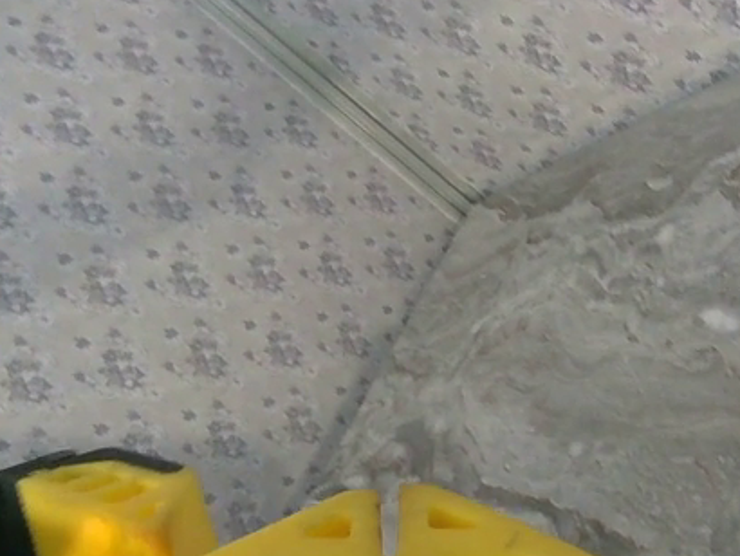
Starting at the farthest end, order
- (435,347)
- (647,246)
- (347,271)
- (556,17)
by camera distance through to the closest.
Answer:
(347,271) > (435,347) > (556,17) > (647,246)

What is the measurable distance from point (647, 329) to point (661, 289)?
1.24 inches

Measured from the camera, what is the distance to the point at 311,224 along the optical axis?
32.30 inches

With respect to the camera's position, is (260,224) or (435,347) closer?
(435,347)

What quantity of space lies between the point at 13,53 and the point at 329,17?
328 mm

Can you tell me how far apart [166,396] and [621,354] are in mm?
457

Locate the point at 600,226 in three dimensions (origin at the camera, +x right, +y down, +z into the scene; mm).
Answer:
(189, -42, 575)

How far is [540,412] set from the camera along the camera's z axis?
48.2cm

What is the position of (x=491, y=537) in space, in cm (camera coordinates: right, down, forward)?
(1.3, 2.8, 7.7)

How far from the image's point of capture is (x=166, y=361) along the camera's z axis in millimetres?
722

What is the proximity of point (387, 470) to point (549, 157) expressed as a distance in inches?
15.07

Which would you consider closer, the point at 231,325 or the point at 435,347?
the point at 435,347

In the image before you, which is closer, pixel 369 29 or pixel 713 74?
pixel 713 74

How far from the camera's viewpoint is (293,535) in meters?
0.079

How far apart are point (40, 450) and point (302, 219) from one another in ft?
1.176

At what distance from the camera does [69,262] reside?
699mm

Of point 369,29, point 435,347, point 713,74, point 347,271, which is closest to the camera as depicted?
point 713,74

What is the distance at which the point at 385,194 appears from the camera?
870 mm

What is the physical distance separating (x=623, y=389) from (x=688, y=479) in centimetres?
8.7

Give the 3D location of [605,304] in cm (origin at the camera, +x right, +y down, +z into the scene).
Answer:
(16.7, 1.8, 49.9)

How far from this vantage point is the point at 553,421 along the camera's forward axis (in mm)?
465

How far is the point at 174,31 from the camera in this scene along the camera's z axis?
0.790 meters

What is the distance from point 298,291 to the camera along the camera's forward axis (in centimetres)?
79.8
